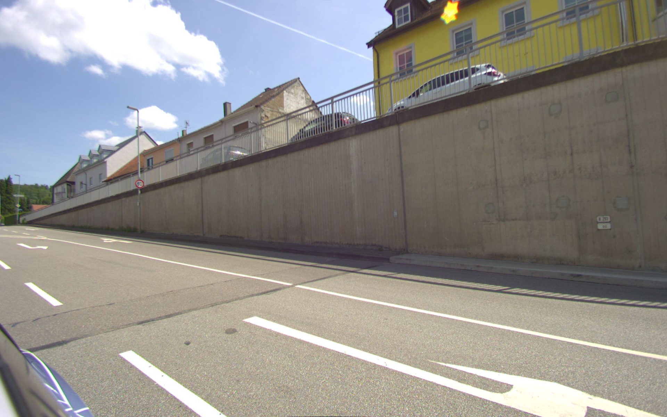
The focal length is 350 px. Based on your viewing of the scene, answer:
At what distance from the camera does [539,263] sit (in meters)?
8.05

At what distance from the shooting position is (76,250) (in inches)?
562

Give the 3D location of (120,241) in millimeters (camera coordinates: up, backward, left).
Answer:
(-1786, -18712, 11245)

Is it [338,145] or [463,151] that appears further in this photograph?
[338,145]

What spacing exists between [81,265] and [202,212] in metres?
8.39

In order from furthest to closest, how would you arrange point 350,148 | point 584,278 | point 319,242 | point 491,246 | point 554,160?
point 319,242, point 350,148, point 491,246, point 554,160, point 584,278

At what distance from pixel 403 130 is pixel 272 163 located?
6229 mm

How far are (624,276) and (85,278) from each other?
11.3 meters

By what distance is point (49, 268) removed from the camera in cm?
975

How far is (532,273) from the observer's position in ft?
24.2

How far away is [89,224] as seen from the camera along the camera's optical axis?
3182cm

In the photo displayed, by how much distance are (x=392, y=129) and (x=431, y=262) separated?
426cm

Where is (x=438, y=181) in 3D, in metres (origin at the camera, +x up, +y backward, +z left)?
(0.71, -9.80, -3.11)

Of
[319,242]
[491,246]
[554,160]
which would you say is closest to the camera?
[554,160]

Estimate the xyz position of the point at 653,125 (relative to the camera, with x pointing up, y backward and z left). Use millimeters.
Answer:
(1608, -7000, -6570)

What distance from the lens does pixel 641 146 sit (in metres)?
7.09

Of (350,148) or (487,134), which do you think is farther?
(350,148)

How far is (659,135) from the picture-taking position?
22.9 ft

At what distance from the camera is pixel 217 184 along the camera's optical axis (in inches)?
685

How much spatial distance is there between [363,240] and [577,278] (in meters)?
6.00

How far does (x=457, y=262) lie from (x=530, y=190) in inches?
96.4

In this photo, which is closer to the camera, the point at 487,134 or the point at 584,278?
the point at 584,278

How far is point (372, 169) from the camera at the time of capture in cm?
1126
